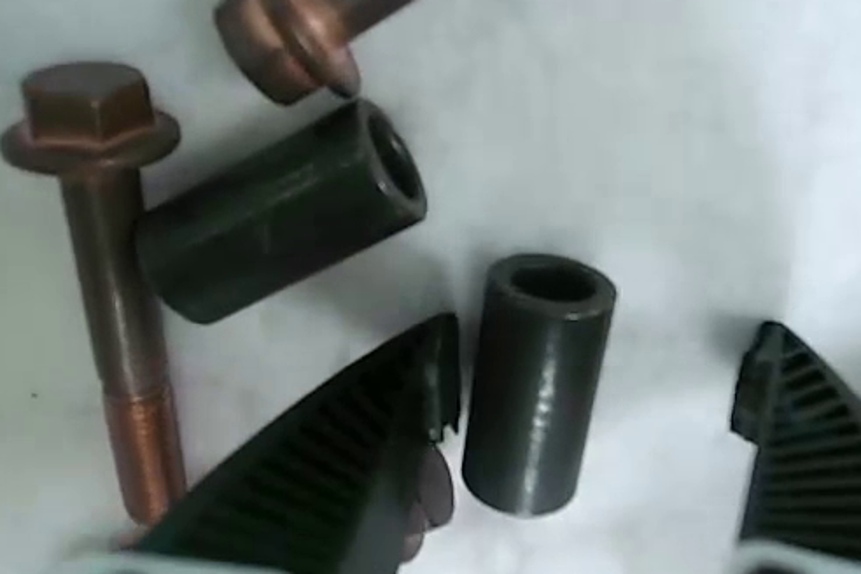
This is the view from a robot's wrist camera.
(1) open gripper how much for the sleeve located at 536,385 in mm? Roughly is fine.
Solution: 17
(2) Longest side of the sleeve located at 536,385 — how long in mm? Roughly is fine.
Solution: 36
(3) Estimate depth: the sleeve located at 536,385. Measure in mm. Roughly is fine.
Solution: 104
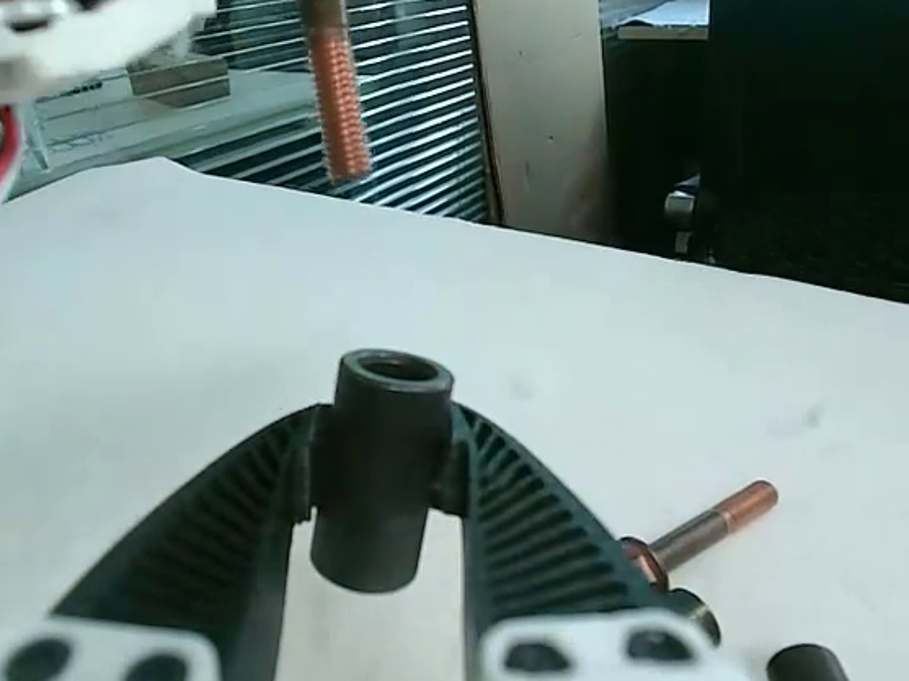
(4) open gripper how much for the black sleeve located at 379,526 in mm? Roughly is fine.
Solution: 20
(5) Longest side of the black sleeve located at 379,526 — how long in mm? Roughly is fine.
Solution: 40
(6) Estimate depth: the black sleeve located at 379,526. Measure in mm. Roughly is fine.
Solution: 119
